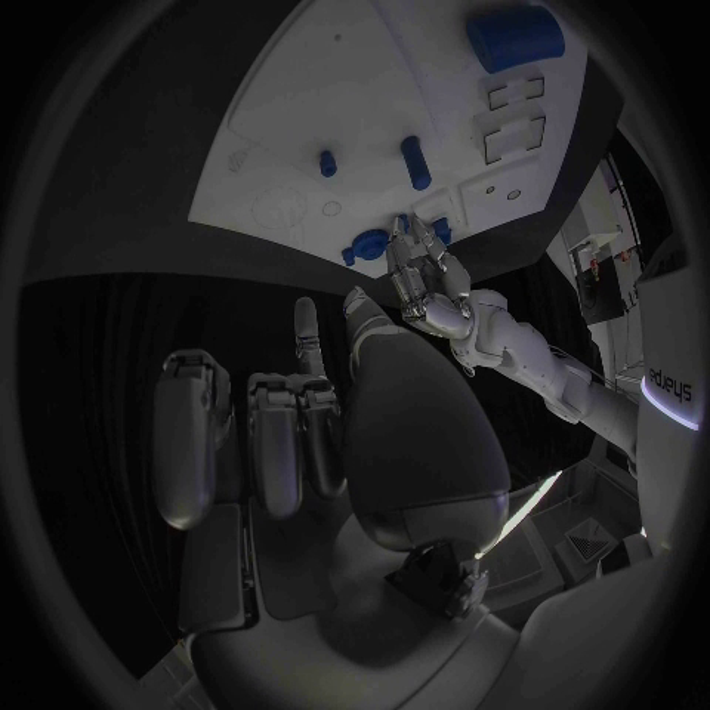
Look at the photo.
Q: Of the spot at pixel (416, 187) and the spot at pixel (428, 219), which lies nearer to the camera? Answer in a sentence.
A: I'd say the spot at pixel (416, 187).
Q: I'm wondering how far the spot at pixel (416, 187) is from the spot at pixel (259, 195). In mm, please. Answer in a sentence.
A: That's roughly 149 mm.
Q: From where this photo was taken, how far away is the spot at pixel (275, 261)? In mm, please. Tell me briefly.
A: Roughly 295 mm.
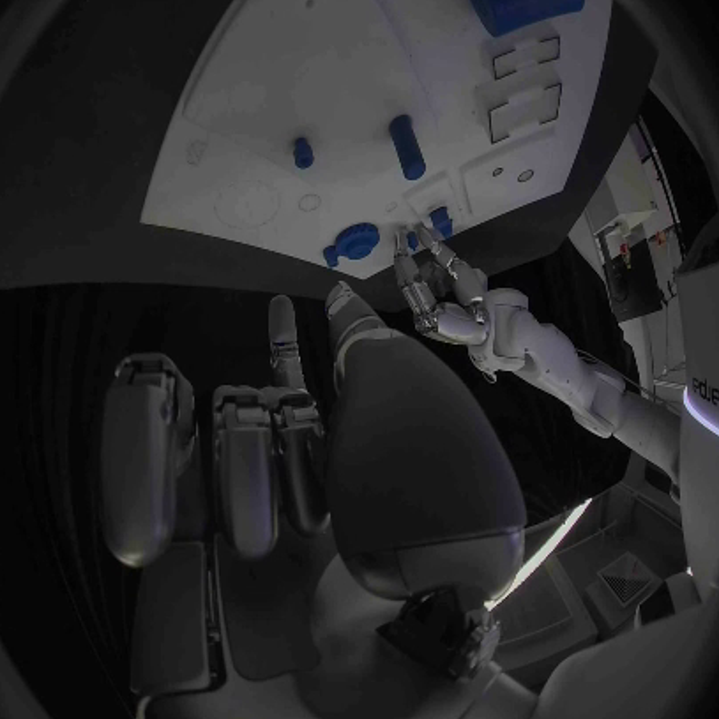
Q: Of the spot at pixel (516, 196) and the spot at pixel (255, 209), which lies nearer to the camera? Answer in a sentence.
A: I'd say the spot at pixel (255, 209).
Q: I'm wondering how far the spot at pixel (175, 205) is from the spot at pixel (340, 253). In mm, please. Answer in a sentence.
A: That's roughly 201 mm.
Q: From where this photo was taken, how far away is the spot at pixel (165, 191)? In mm, please. Tell me briefly.
A: Roughly 131 mm.
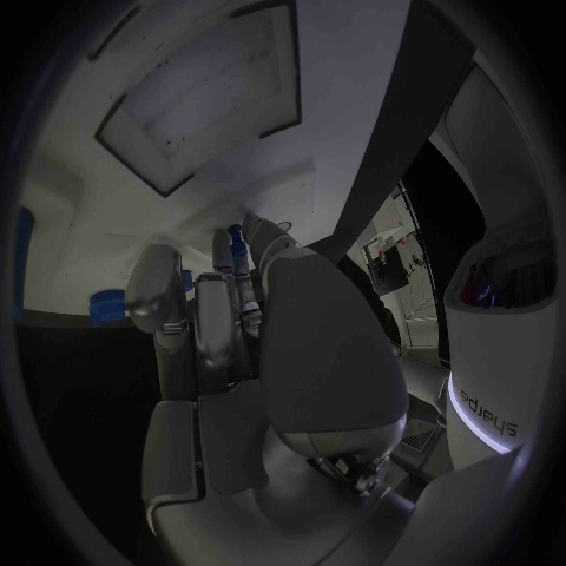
Q: Of the spot at pixel (335, 191) and the spot at pixel (295, 142), which lies nearer to the camera? Answer in a sentence.
A: I'd say the spot at pixel (295, 142).
Q: I'm wondering how far the spot at pixel (295, 142) is from the spot at pixel (215, 164). In mm, please. Answer in a sentence.
A: That's roughly 46 mm.
Q: From where this photo was taken, how far away is the spot at pixel (375, 245)? In mm, please. Tell me briefly.
A: Roughly 1414 mm.
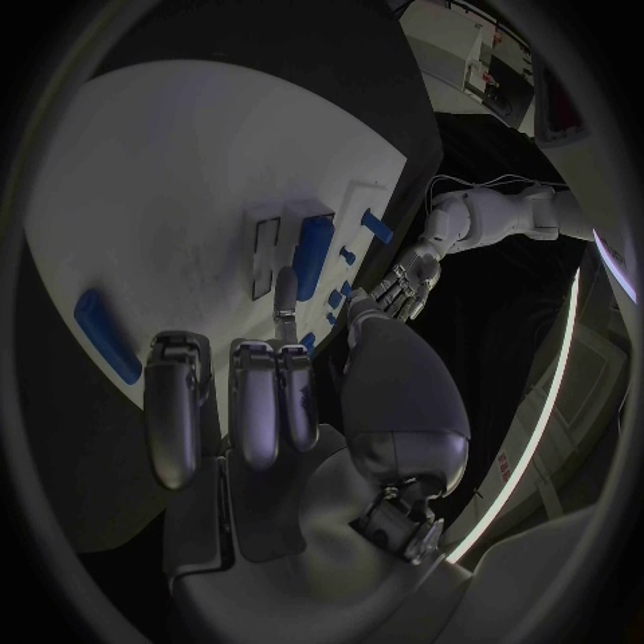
Q: Of the spot at pixel (235, 211) and the spot at pixel (185, 148), which lies nearer to the camera? Answer in a sentence.
A: I'd say the spot at pixel (185, 148).
Q: I'm wondering how far the spot at pixel (185, 148) is from the spot at pixel (213, 168). In mm, please. Answer in a sentence.
A: That's roughly 17 mm.
Q: From where this photo was taken, how far away is the spot at pixel (387, 141)? In mm, please. Tell me briefly.
A: Roughly 163 mm.
